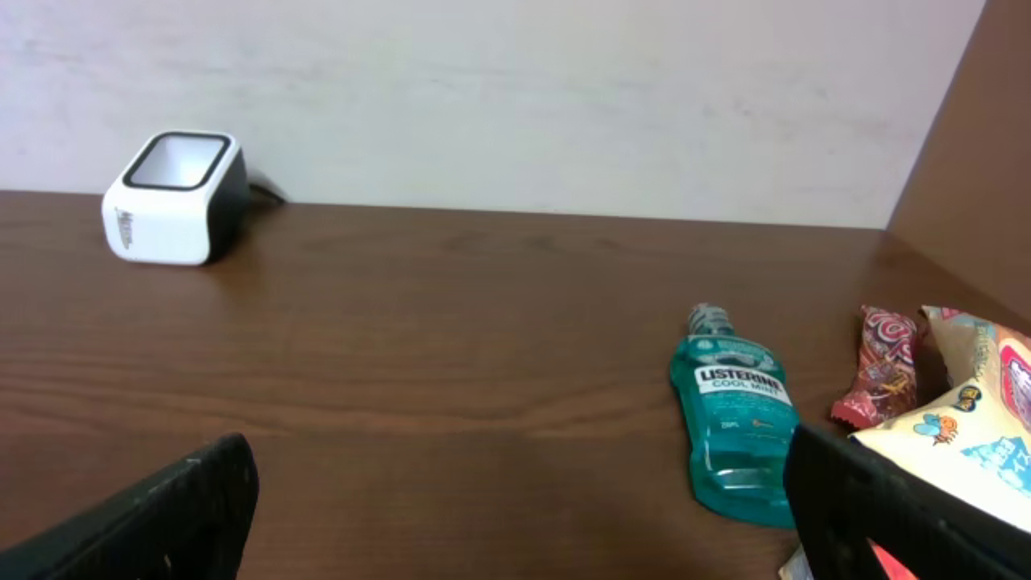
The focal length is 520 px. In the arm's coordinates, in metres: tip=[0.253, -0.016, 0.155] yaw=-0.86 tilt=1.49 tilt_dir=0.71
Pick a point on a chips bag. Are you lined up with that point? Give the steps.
Chips bag: pixel (967, 410)
Where the gripper would land if it went straight down: below the picture
Gap right in the picture ~ 0.247 m
Gap up in the picture ~ 0.145 m
Picture right, in the arm's axes = (cos(yaw), sin(yaw)) = (cos(-0.86), sin(-0.86)) = (0.652, -0.758)
Picture up, in the arm's axes = (-sin(yaw), cos(yaw)) = (0.758, 0.652)
Move = gap right * picture right + gap up * picture up = 0.247 * (0.652, -0.758) + 0.145 * (0.758, 0.652) = (0.271, -0.093) m
New position = tip + move = (0.253, -0.016) + (0.271, -0.093) = (0.524, -0.109) m
Length of the move = sqrt(0.271**2 + (-0.093)**2) = 0.287 m
Lined up (within 0.02 m)? 0.287 >= 0.02, so no
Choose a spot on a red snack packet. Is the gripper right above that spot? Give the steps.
Red snack packet: pixel (873, 369)
Where the gripper would land if it went straight down: below the picture
Gap right in the picture ~ 0.279 m
Gap up in the picture ~ 0.246 m
Picture right, in the arm's axes = (cos(yaw), sin(yaw)) = (cos(-0.86), sin(-0.86)) = (0.652, -0.758)
Picture up, in the arm's axes = (-sin(yaw), cos(yaw)) = (0.758, 0.652)
Move = gap right * picture right + gap up * picture up = 0.279 * (0.652, -0.758) + 0.246 * (0.758, 0.652) = (0.368, -0.051) m
New position = tip + move = (0.253, -0.016) + (0.368, -0.051) = (0.621, -0.067) m
Length of the move = sqrt(0.368**2 + (-0.051)**2) = 0.372 m
Lined up (within 0.02 m)? 0.372 >= 0.02, so no
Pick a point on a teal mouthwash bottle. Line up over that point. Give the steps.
Teal mouthwash bottle: pixel (733, 421)
Where the gripper would land if it went straight down: below the picture
Gap right in the picture ~ 0.135 m
Gap up in the picture ~ 0.160 m
Picture right, in the arm's axes = (cos(yaw), sin(yaw)) = (cos(-0.86), sin(-0.86)) = (0.652, -0.758)
Picture up, in the arm's axes = (-sin(yaw), cos(yaw)) = (0.758, 0.652)
Move = gap right * picture right + gap up * picture up = 0.135 * (0.652, -0.758) + 0.160 * (0.758, 0.652) = (0.209, 0.002) m
New position = tip + move = (0.253, -0.016) + (0.209, 0.002) = (0.462, -0.014) m
Length of the move = sqrt(0.209**2 + 0.002**2) = 0.209 m
Lined up already (within 0.02 m)? 0.209 >= 0.02, so no
